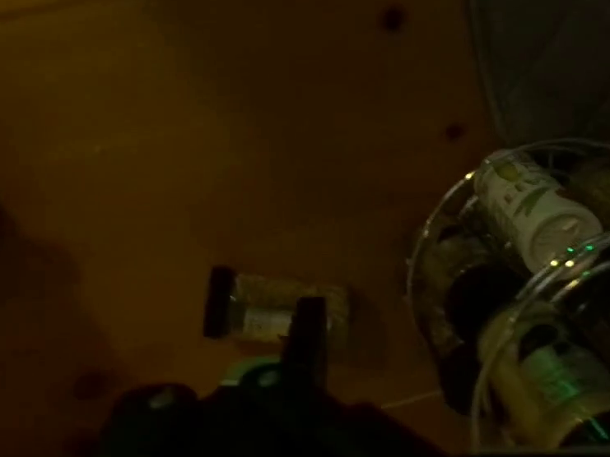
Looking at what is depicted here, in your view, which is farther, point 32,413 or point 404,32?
point 32,413

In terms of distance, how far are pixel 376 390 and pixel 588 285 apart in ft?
0.708

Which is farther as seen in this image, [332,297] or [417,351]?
[417,351]

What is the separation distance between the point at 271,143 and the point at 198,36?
0.233 ft

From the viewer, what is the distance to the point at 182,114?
14.26 inches

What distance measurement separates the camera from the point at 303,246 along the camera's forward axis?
0.394 m

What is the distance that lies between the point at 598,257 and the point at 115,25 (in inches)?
10.91

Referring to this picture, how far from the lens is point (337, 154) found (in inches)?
14.66

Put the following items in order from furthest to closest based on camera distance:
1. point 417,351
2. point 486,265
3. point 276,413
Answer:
point 417,351
point 486,265
point 276,413

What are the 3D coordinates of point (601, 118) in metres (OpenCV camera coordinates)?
(0.184, -0.069, 0.358)

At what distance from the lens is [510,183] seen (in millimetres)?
318

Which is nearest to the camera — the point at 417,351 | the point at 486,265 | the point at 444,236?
the point at 486,265

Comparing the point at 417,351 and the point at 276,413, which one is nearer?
the point at 276,413

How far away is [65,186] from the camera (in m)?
0.376

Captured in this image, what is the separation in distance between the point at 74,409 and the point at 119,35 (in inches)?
9.86

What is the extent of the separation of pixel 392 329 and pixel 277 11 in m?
0.220

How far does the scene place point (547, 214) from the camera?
0.280 m

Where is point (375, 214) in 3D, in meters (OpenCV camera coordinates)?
(0.046, -0.009, 0.387)

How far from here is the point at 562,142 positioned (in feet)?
1.188

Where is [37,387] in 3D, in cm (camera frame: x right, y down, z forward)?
(-17.5, 10.6, 42.4)

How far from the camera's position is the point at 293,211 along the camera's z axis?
1.262ft

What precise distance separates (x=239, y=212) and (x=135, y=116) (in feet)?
0.265

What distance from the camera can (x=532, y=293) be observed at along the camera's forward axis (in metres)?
0.241
